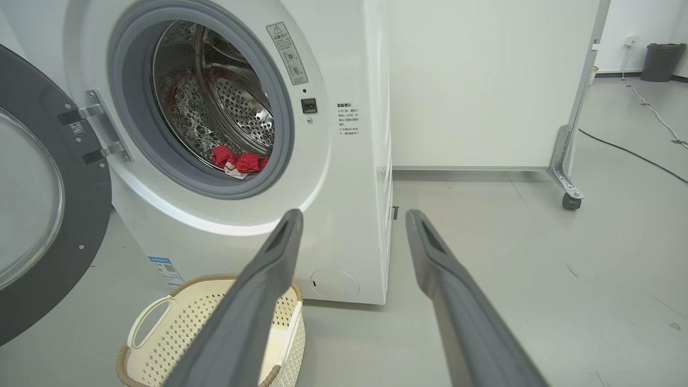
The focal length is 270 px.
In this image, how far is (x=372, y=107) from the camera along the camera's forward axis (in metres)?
0.332

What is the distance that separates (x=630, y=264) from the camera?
580 millimetres

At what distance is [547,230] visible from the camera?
0.706 metres

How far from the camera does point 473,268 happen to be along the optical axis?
2.066ft

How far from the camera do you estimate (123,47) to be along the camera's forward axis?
1.181ft

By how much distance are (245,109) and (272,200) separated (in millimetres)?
400

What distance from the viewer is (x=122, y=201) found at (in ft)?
1.663

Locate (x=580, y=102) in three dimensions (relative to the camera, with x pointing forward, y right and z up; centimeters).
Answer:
(73.0, 68.7, 25.8)

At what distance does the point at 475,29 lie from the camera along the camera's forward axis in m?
0.691

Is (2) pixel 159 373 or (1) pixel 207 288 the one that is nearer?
(2) pixel 159 373

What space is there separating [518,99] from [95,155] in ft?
3.302

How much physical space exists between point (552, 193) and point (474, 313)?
3.355 ft

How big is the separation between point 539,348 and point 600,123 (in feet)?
4.503

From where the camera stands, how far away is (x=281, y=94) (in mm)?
355

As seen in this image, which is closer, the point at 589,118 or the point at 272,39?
the point at 272,39

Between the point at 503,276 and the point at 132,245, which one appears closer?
the point at 503,276

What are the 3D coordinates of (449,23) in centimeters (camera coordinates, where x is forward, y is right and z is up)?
(69.6, 28.9, 45.3)

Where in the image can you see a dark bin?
(664, 62)
